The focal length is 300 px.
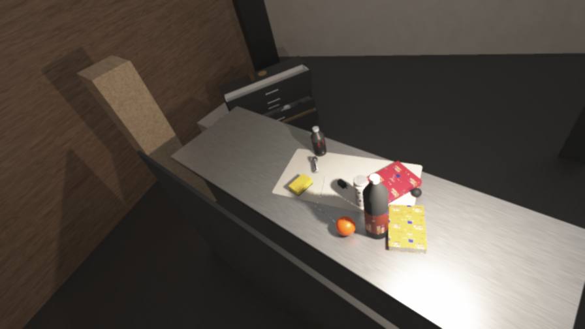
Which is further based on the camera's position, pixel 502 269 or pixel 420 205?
pixel 420 205

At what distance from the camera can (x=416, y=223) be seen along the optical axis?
1.154 meters

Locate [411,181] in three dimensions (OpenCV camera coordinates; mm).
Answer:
(506, 74, 1295)

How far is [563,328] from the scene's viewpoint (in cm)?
85.9

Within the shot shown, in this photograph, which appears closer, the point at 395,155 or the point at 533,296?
the point at 533,296

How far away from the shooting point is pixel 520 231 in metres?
1.080

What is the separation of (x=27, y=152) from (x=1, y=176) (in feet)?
0.713

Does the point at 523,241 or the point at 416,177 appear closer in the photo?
the point at 523,241

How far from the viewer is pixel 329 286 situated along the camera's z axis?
93.9cm

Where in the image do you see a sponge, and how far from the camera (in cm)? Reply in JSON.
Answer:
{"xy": [300, 184], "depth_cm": 142.5}

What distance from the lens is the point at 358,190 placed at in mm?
1221

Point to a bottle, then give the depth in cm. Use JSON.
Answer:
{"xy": [376, 208], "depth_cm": 104.0}

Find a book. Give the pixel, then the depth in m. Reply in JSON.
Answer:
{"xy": [407, 228], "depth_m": 1.147}

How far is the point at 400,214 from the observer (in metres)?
1.197

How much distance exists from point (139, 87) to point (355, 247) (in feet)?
5.492

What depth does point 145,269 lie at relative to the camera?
243.1cm

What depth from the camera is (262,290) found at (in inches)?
79.65

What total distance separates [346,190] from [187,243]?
1699mm

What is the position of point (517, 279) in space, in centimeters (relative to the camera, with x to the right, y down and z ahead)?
(72.3, 36.8, 97.4)

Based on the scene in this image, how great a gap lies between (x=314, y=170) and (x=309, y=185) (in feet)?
0.279
